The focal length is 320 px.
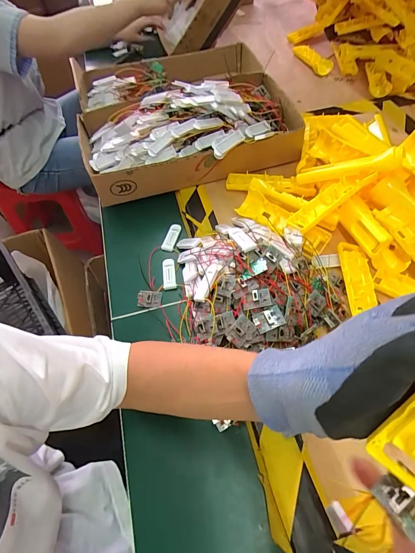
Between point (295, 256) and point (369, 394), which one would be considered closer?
point (369, 394)

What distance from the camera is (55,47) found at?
2.798ft

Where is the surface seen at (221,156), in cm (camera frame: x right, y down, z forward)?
(2.4, -21.0, 55.6)

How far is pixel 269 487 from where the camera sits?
34.9 centimetres

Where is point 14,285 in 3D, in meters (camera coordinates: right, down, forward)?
(-0.477, 0.021, 0.788)

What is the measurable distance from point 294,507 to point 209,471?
99 mm

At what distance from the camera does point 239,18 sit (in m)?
1.054

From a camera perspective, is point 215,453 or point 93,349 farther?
point 215,453

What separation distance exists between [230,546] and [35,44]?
1.127 metres

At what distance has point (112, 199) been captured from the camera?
0.594 m

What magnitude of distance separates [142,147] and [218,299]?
0.314 metres

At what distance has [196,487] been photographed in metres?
0.368

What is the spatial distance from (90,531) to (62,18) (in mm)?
936

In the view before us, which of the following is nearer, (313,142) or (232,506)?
(232,506)

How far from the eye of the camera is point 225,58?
2.664 feet

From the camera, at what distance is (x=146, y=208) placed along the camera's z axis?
631 mm

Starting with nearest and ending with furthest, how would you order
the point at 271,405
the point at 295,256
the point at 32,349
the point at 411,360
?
the point at 411,360 < the point at 271,405 < the point at 32,349 < the point at 295,256

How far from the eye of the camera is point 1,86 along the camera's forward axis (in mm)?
810

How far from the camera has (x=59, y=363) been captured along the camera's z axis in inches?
11.53

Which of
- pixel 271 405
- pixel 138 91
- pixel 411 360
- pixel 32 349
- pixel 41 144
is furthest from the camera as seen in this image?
pixel 41 144

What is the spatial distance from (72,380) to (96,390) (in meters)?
0.031

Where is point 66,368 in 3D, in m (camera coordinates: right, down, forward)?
(-0.130, 0.086, 0.294)

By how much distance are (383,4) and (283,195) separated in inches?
23.74
